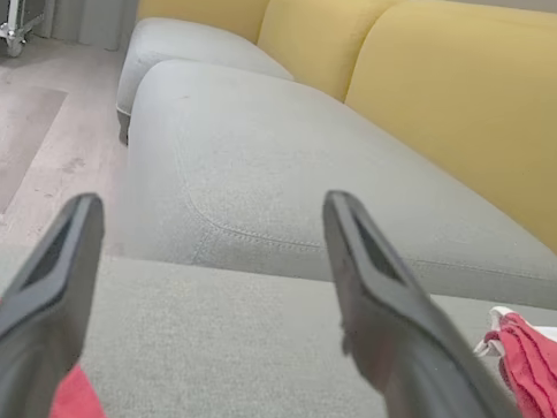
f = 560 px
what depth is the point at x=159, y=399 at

around 0.284 m

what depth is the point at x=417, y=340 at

around 0.078 m

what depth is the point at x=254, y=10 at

around 2.687 m

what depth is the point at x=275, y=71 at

around 1.845 m

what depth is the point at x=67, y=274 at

around 0.081 m

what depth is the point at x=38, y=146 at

around 1.570 m

